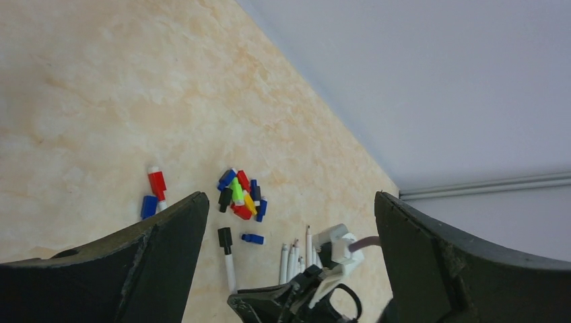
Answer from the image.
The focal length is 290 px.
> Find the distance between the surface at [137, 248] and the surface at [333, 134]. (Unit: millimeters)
Approx. 628 mm
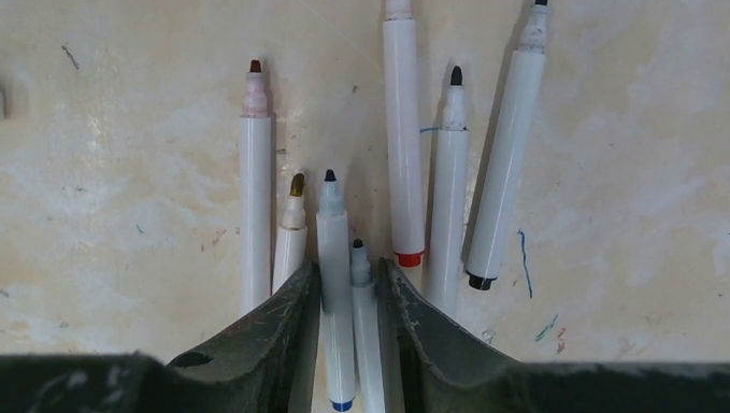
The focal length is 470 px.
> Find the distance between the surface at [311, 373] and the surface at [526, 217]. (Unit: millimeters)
Approx. 80 mm
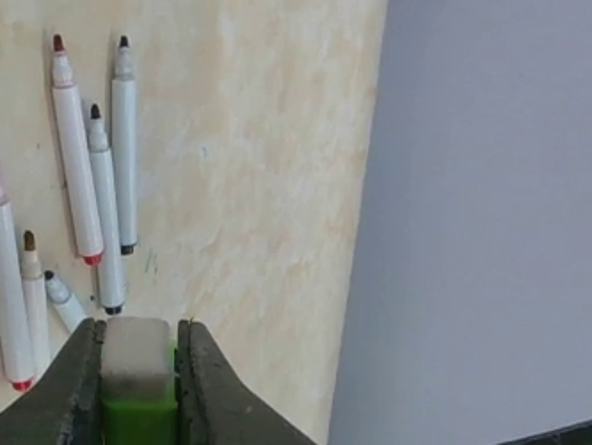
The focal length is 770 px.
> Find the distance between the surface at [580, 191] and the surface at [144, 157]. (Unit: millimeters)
Approx. 458 mm
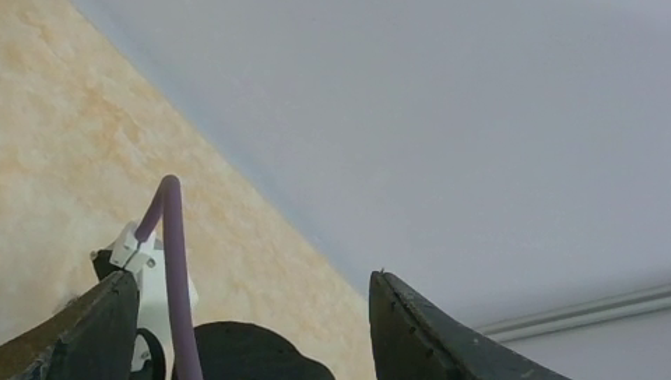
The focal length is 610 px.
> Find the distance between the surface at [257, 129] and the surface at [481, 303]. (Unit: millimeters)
Approx. 499 mm
